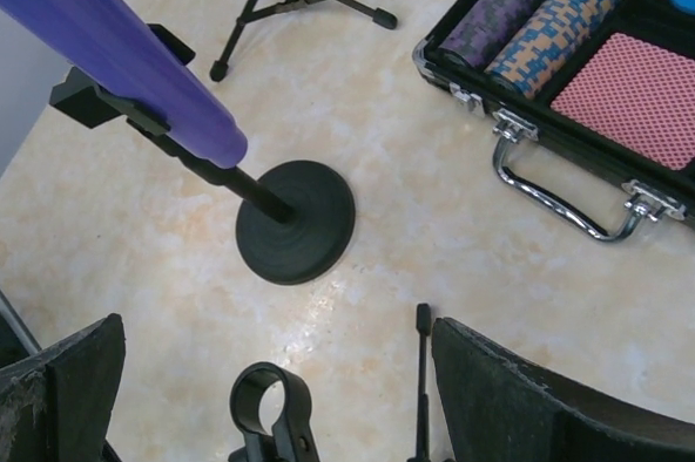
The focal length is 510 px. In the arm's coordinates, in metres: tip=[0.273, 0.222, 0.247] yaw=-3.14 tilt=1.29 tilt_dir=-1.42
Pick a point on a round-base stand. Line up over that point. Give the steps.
Round-base stand: pixel (292, 249)
Spot straight below the gripper: (443, 403)
Error right in the picture ~ -0.105 m
Error up in the picture ~ 0.126 m
Picture right, in the arm's axes = (cos(yaw), sin(yaw)) = (cos(-3.14), sin(-3.14)) = (-1.000, -0.002)
Picture up, in the arm's axes = (-sin(yaw), cos(yaw)) = (0.002, -1.000)
Move = error right * picture right + error up * picture up = -0.105 * (-1.000, -0.002) + 0.126 * (0.002, -1.000) = (0.105, -0.126) m
New position = tip + move = (0.273, 0.222) + (0.105, -0.126) = (0.378, 0.096) m
Distance to move = sqrt(0.105**2 + (-0.126)**2) = 0.164 m
Already lined up (within 0.02 m)? 0.164 >= 0.02, so no
